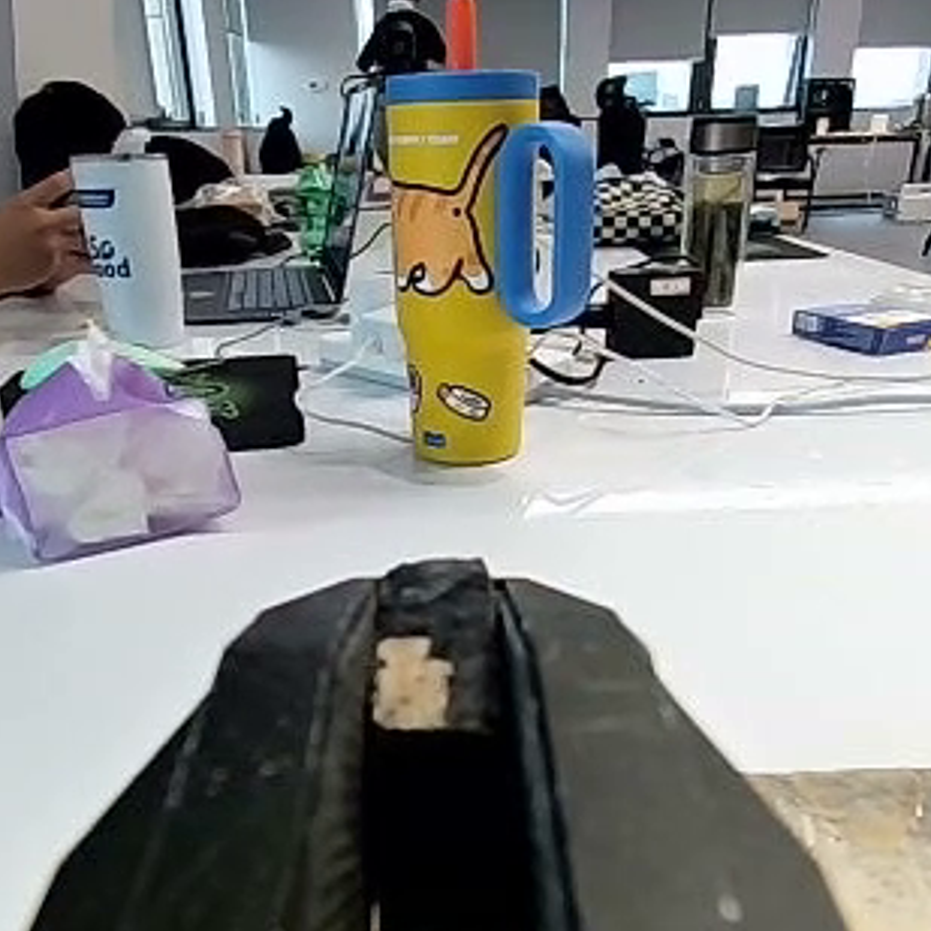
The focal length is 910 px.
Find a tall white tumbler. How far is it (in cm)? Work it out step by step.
Position in the image: (125, 200)
Opposite edges: (87, 258), (177, 245)
Span in the image = √((177 - 87)² + (258 - 245)²) = 91 px
True span ≈ 8.3 cm
Distance from the camera = focal length · true span / span in the image = 910 · 8.3 / 91 = 83.0 cm
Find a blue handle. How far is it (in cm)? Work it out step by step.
Position in the image: (573, 164)
Opposite edges: (543, 125), (543, 326)
Span in the image = 326 - 125 = 201 px
True span ≈ 8.6 cm
Distance from the camera = focal length · true span / span in the image = 910 · 8.6 / 201 = 38.9 cm
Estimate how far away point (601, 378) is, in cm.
61.4
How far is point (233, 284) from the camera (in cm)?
90.4
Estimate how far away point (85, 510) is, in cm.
37.0
